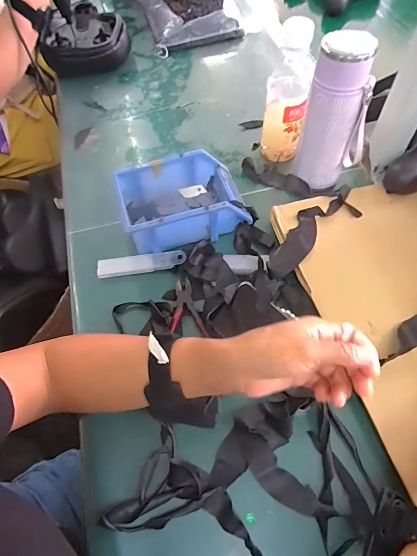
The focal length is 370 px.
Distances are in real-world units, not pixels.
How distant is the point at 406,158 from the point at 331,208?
0.137 m

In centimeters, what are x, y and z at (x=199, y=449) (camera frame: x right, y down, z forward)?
(-1.0, 19.2, 41.0)

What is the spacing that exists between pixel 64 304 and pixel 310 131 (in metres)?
0.546

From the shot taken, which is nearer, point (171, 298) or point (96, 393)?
point (96, 393)

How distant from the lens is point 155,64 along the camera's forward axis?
31.93 inches

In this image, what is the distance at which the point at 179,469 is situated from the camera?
395 mm

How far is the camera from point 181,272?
1.684 feet

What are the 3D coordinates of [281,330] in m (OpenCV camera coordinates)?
(0.062, 0.045, 0.310)

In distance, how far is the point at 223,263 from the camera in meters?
0.514

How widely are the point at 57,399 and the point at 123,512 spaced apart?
0.136m

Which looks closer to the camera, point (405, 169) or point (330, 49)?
point (330, 49)

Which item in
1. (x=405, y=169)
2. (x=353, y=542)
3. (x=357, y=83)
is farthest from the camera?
(x=405, y=169)

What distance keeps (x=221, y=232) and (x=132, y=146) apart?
0.883 feet

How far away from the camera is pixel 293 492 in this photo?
38.4cm

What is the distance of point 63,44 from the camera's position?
0.785m

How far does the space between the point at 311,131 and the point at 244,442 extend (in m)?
0.427

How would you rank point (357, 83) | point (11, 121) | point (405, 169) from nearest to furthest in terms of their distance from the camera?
1. point (357, 83)
2. point (405, 169)
3. point (11, 121)

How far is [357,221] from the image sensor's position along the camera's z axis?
0.542 meters

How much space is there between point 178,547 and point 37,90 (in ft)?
3.233

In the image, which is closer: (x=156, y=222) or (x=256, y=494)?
(x=256, y=494)

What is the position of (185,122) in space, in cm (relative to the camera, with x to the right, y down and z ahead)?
(-4.5, -30.0, 70.4)

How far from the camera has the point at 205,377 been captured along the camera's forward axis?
320 mm

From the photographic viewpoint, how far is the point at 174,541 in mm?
546
